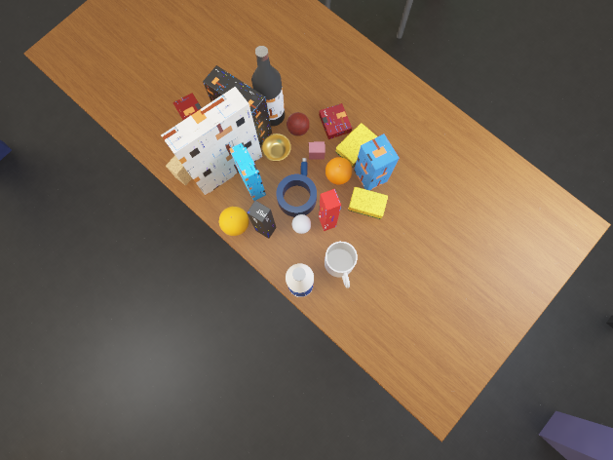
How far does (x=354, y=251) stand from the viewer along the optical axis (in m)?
1.13

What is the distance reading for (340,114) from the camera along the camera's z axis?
4.199 ft

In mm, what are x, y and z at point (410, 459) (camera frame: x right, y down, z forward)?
(416, 916, 1760)

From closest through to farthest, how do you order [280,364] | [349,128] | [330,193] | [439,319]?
1. [330,193]
2. [439,319]
3. [349,128]
4. [280,364]

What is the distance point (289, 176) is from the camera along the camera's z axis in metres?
1.22

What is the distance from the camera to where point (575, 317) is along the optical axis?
6.187ft

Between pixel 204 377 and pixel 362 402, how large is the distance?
662mm

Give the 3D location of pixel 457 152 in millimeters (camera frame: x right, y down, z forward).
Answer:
(439, -226, 1280)

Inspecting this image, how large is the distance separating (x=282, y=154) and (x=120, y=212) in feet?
3.53

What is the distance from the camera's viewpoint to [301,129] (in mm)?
1243

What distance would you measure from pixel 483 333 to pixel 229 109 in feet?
2.81

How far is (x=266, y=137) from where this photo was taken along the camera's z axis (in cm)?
126.5

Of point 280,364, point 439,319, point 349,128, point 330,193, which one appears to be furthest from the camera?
point 280,364

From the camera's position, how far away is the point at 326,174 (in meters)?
1.22

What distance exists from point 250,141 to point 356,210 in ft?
1.11

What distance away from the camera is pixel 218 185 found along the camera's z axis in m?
1.25

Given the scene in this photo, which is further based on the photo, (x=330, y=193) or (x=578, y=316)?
(x=578, y=316)

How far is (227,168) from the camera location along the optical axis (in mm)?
1196

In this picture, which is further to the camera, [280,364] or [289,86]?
[280,364]

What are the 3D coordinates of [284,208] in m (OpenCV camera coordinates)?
(-0.061, -0.060, 1.194)

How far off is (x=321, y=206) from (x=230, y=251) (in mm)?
956

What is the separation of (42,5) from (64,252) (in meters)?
1.33
